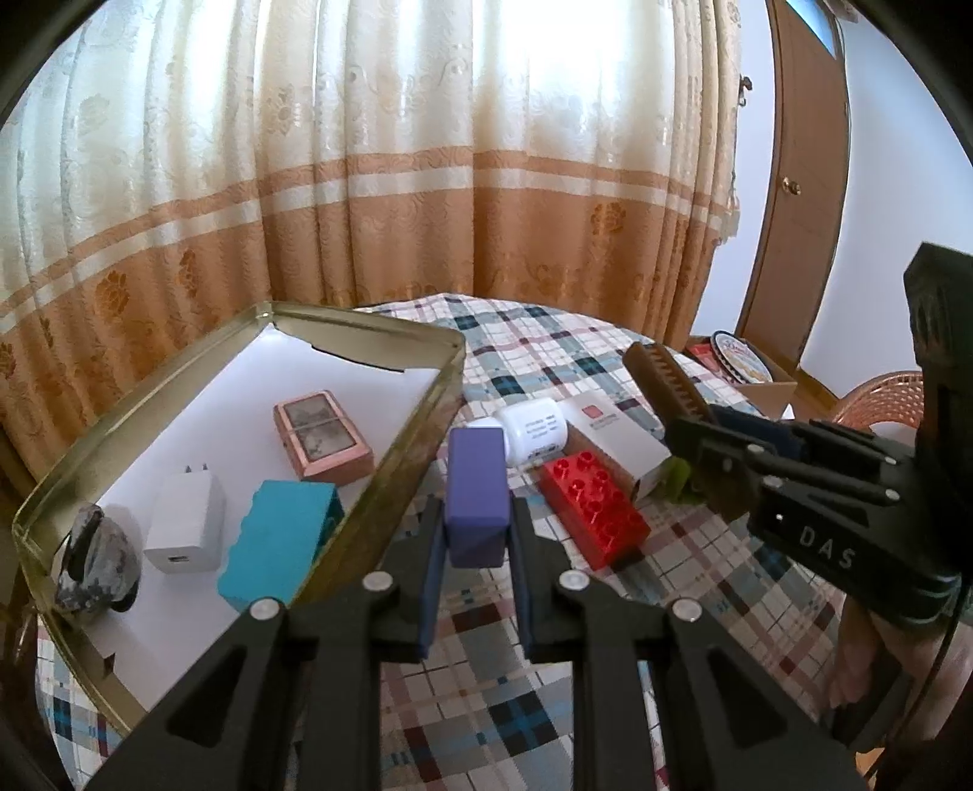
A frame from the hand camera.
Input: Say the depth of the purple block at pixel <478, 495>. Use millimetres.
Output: approximately 111 mm
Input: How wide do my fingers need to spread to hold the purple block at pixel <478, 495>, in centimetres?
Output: approximately 1.9 cm
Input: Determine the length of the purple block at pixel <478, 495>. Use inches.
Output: approximately 1.9 in
